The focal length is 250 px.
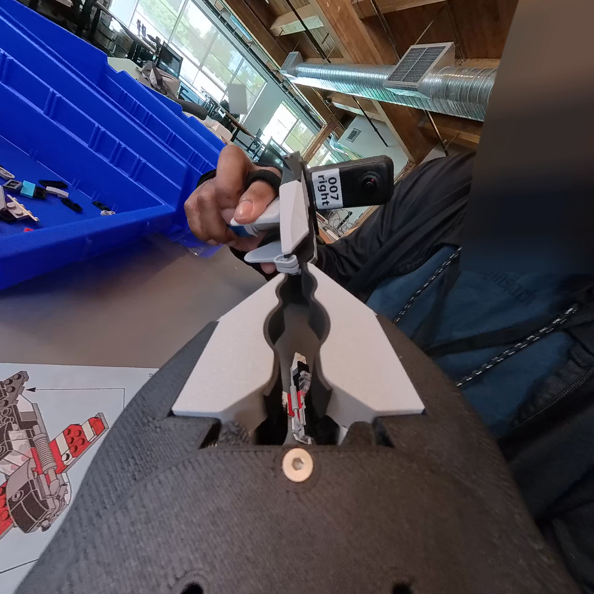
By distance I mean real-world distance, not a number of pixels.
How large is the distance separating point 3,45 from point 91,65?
0.657 feet

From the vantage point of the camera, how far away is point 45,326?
0.168 m

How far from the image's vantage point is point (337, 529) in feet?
0.139

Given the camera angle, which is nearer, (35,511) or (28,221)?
(35,511)

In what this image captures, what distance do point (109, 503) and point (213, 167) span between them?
531 mm

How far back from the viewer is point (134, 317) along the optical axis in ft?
0.719

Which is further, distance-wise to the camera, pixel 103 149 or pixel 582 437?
pixel 103 149

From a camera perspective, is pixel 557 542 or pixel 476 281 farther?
pixel 476 281

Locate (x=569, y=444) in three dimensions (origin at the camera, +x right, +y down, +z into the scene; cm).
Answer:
(22.7, 12.3, 20.8)

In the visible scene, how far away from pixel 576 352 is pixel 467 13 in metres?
4.659

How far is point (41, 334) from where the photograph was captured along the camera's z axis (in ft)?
0.535

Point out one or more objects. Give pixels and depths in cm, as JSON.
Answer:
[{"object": "blue bin", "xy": [96, 154], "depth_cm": 27.5}, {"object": "instruction booklet", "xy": [48, 450], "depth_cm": 12.7}]

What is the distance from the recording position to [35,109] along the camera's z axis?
258mm

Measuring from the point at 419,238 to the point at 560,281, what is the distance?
6.25 inches

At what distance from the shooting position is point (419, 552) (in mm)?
40

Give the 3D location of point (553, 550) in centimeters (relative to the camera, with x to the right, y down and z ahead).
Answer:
(21.3, 21.0, 20.7)

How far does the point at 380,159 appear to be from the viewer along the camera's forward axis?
0.237 m

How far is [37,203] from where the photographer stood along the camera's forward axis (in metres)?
0.238
